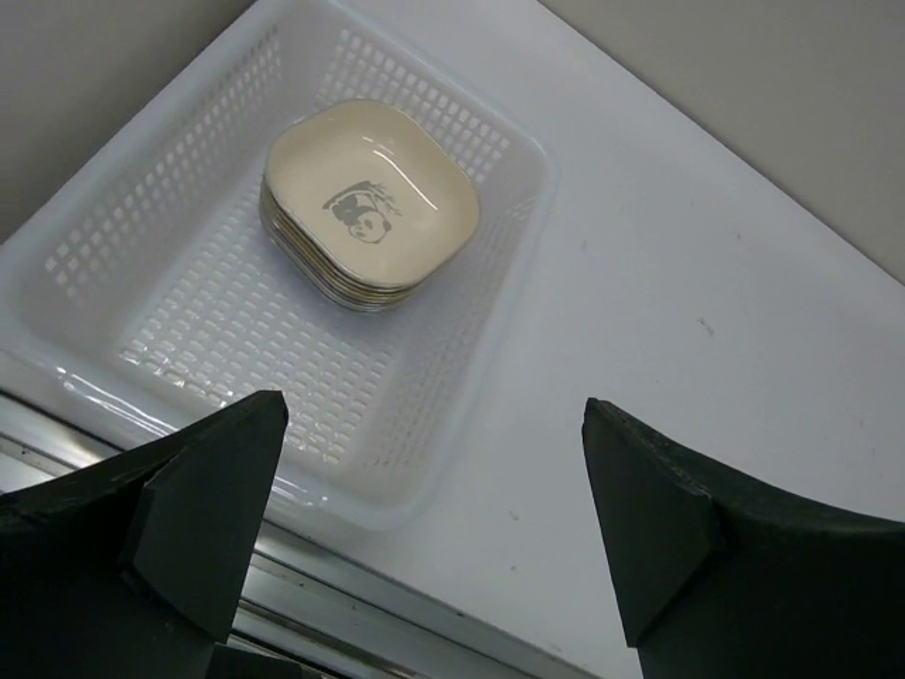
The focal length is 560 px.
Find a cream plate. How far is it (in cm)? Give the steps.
Pixel: (372, 190)
Edges: (307, 119), (441, 263)
Apparent size = sqrt((441 - 307)**2 + (263 - 119)**2) = 197 px
Actual size ~ 14.1 cm
Distance = focal length * actual size / apparent size = 560 * 14.1 / 197 = 40.1 cm
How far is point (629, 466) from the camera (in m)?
0.11
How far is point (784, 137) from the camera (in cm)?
73.9
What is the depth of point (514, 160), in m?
0.47
